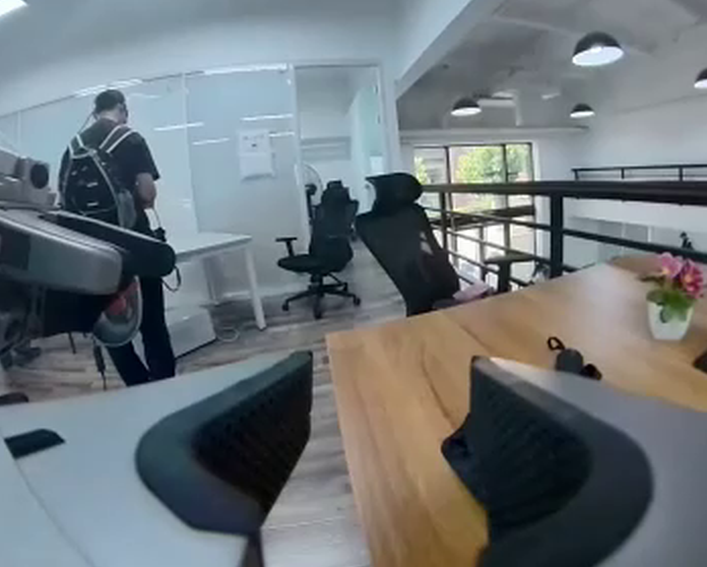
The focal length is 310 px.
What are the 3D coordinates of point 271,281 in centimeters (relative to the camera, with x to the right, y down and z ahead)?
(-85.0, -0.7, 320.2)

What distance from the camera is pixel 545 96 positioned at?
4386mm

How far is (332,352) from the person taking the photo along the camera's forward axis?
59.5cm

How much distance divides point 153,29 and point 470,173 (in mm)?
5402

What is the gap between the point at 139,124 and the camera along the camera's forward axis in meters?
2.50

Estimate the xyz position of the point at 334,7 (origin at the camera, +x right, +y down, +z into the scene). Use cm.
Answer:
(-28.2, -277.6, 235.3)

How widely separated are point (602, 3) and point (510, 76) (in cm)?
235.4

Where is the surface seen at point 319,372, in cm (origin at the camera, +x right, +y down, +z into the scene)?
(-20.0, 53.1, 185.9)

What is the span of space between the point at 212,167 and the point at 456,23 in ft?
8.26

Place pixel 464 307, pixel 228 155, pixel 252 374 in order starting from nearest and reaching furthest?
1. pixel 252 374
2. pixel 464 307
3. pixel 228 155

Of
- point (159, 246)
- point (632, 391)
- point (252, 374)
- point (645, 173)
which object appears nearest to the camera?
point (252, 374)

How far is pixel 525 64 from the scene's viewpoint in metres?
4.27

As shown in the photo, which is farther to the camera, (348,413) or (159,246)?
(348,413)

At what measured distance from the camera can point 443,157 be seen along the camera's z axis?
209.03 inches

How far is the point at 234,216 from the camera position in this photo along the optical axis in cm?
295.7

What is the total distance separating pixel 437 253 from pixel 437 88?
4745mm

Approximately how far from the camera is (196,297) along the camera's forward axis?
121.25 inches

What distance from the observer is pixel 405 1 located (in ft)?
6.87

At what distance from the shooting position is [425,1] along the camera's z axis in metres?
1.73

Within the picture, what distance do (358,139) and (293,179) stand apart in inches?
40.86

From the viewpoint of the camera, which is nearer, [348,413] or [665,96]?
[348,413]

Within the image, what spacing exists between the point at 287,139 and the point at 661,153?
6.21 m

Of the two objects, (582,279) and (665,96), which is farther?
(665,96)
